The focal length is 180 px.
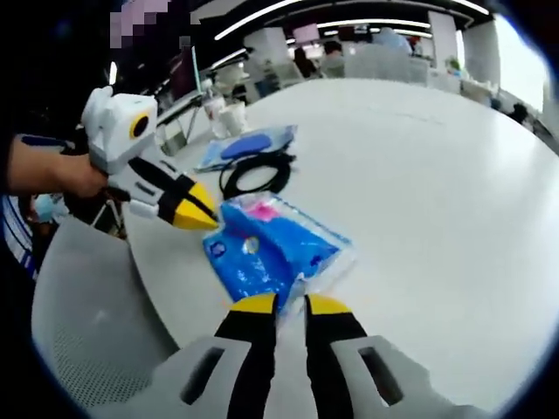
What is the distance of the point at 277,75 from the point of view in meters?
2.528

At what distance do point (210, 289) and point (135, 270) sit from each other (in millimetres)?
185

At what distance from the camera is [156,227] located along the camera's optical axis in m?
0.264

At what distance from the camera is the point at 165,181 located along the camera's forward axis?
6.69 inches

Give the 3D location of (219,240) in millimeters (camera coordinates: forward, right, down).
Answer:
(182, -71, 30)

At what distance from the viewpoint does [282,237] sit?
0.158 metres

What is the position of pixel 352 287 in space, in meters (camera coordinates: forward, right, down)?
(0.135, 0.053, 0.062)

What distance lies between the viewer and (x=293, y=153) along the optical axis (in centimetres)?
30.1

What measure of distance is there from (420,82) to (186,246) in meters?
1.765

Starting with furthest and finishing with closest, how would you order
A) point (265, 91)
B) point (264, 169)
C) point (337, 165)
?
point (265, 91) > point (264, 169) > point (337, 165)

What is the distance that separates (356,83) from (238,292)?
913mm

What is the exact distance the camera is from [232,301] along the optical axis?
15.1 centimetres

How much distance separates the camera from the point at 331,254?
148 millimetres

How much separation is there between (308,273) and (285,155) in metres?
0.181

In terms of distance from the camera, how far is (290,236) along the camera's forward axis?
0.526ft

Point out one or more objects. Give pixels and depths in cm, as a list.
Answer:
- bag [271, 244]: 15.8 cm

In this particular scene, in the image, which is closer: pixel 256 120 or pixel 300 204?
pixel 300 204

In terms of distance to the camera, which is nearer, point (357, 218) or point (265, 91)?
point (357, 218)
